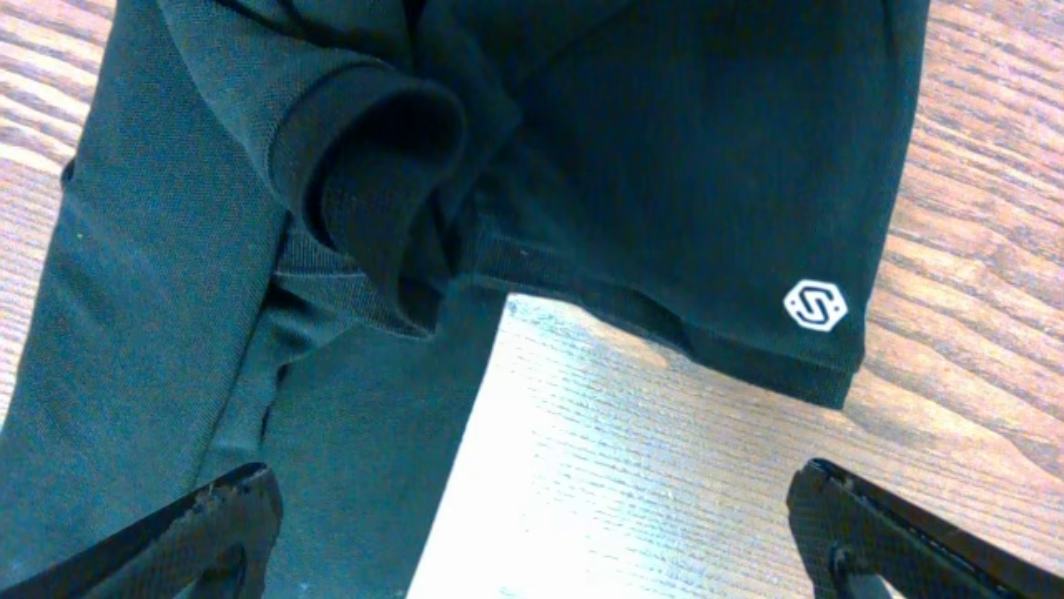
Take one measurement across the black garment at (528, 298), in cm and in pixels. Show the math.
True span ≈ 26.9 cm
Opposite edges: (39, 298), (866, 298)
Span in pixels = 866 - 39 = 827 px
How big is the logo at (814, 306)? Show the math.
True span ≈ 1.8 cm
Opposite edges: (798, 323), (836, 285)
Span in pixels = √((836 - 798)² + (323 - 285)²) = 54 px
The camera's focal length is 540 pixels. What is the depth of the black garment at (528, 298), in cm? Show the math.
Distance from the camera = focal length · true span / span in pixels = 540 · 26.9 / 827 = 17.6 cm
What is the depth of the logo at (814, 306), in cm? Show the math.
Distance from the camera = focal length · true span / span in pixels = 540 · 1.8 / 54 = 18.0 cm
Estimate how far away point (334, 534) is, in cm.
19.9
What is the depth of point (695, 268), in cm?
17.7
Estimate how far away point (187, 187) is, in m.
0.154
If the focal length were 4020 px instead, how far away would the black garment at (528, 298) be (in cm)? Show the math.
Distance from the camera = focal length · true span / span in pixels = 4020 · 26.9 / 827 = 130.8 cm
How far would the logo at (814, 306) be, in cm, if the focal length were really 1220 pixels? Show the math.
Distance from the camera = focal length · true span / span in pixels = 1220 · 1.8 / 54 = 40.7 cm
